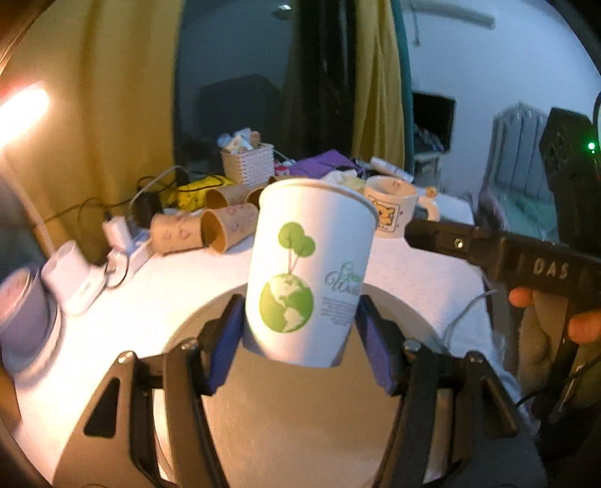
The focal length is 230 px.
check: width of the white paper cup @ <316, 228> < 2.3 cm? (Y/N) N
